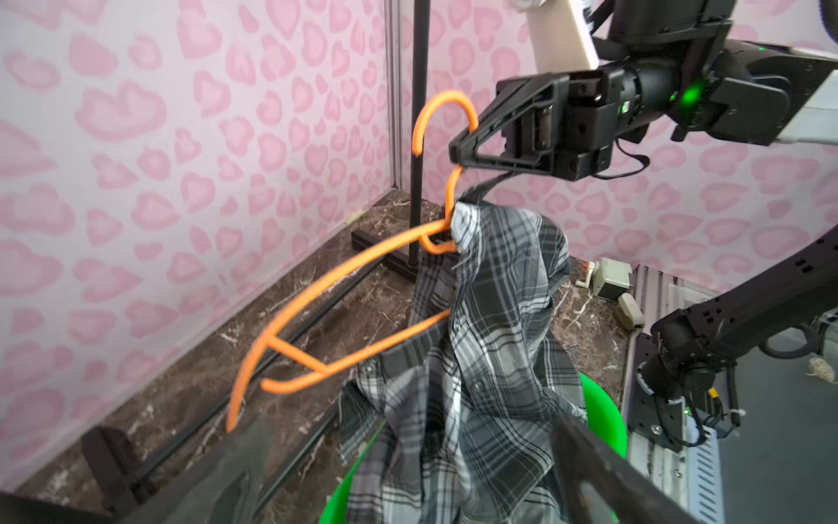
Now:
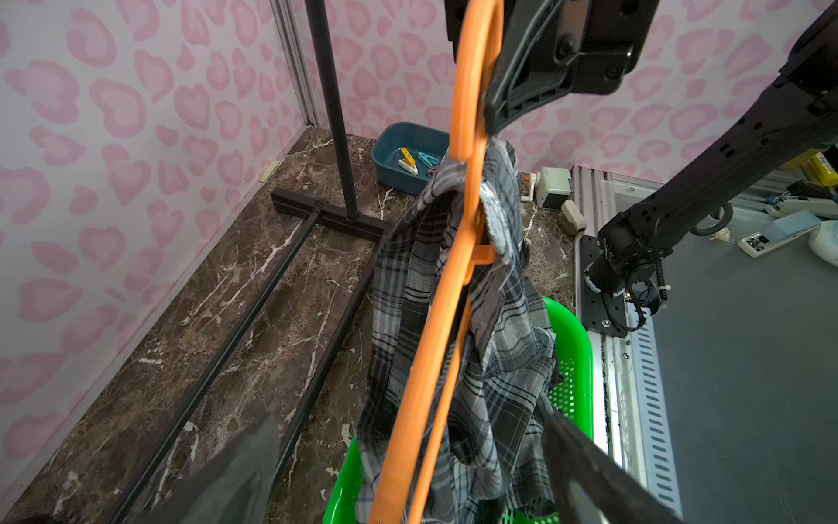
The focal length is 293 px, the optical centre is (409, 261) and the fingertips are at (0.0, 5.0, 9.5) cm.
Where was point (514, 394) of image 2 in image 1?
[529, 449]
